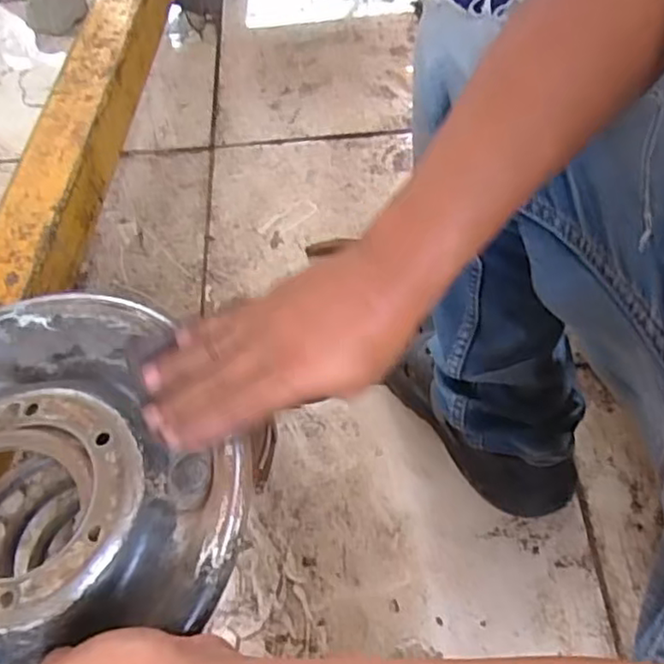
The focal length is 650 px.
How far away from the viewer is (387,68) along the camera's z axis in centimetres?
102.0

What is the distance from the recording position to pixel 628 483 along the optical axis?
2.194 feet

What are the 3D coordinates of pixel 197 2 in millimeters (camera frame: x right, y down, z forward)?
(-237, -578, 1153)

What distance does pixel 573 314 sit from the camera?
43.5 cm

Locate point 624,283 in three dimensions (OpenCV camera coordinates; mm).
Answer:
(168, -28, 376)

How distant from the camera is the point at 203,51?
1073 mm

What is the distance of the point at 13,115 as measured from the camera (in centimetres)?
99.2

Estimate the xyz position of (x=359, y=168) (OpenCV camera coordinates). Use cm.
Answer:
(3.9, -23.0, 92.3)

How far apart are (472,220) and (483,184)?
0.019 metres

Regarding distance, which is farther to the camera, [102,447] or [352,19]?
[352,19]

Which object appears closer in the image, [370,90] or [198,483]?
[198,483]

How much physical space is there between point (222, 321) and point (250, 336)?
0.124 ft

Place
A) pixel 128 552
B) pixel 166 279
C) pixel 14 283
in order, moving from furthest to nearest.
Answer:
pixel 166 279 → pixel 14 283 → pixel 128 552

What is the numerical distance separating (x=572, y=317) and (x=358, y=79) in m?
0.703

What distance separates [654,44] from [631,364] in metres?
0.180

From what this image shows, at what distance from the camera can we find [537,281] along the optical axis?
0.454 m

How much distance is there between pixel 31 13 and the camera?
3.349 ft

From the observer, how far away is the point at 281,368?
1.119 feet

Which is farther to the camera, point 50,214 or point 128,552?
point 50,214

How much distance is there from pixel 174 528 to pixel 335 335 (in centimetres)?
14.5

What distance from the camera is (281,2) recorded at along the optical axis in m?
1.132

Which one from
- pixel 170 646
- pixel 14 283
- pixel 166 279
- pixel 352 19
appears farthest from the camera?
pixel 352 19

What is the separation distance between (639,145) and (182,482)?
12.98 inches
